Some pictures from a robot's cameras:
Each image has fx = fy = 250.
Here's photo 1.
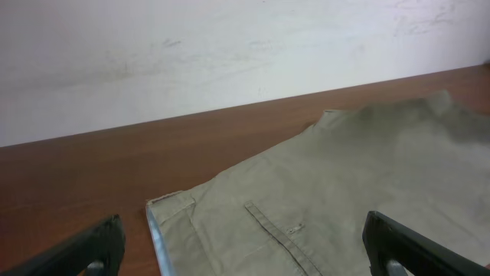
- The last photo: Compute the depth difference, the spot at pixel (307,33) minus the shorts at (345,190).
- around 235 millimeters
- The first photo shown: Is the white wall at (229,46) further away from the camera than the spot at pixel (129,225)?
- yes
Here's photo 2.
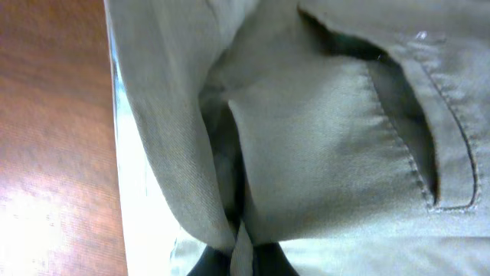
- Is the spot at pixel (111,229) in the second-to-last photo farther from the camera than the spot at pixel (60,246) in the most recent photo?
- no
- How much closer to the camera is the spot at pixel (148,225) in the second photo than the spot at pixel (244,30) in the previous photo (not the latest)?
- 372 millimeters
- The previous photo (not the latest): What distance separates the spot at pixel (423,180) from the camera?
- around 339 millimeters
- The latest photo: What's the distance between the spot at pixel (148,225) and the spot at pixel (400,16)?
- around 235 millimeters
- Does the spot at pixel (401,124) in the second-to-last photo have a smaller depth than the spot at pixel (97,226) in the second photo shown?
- no
